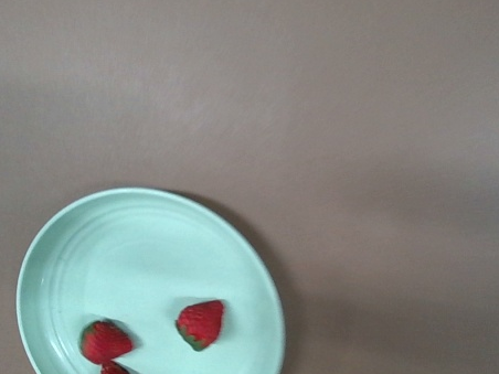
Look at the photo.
(1) For someone being photographed and looking back at this camera, is the pale mint-green plate at (129,254) on their left or right?
Solution: right
(2) From which side should air be blown at the pale mint-green plate at (129,254) to move it toward the photo's middle, left or right?
Solution: left
